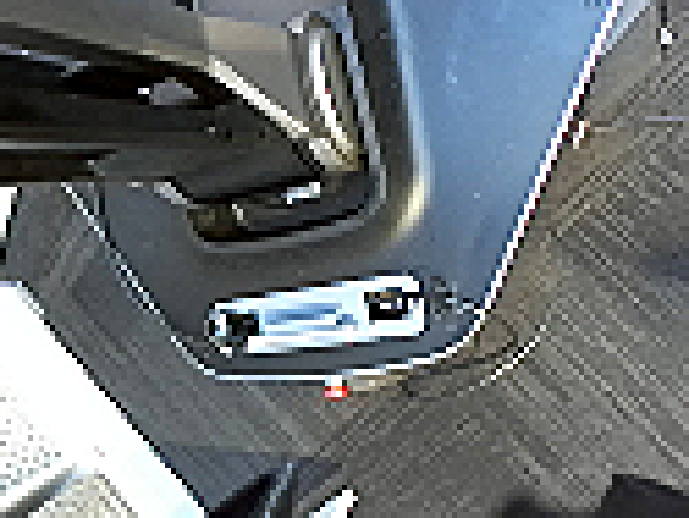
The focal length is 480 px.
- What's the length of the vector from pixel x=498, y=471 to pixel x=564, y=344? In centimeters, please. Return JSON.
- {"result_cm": 22.3}
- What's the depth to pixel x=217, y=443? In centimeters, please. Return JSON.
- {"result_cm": 93.2}
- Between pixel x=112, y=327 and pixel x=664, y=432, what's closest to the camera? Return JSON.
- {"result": "pixel x=664, y=432"}
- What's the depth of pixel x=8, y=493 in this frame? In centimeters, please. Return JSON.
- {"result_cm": 90.7}
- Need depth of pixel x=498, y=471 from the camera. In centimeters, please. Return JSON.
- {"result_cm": 71.4}
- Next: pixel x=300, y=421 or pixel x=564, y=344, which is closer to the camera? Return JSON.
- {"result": "pixel x=564, y=344"}
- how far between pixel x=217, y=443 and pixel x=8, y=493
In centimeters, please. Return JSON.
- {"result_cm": 38.5}
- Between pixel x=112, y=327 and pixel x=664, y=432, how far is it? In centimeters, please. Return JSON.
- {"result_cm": 95.9}
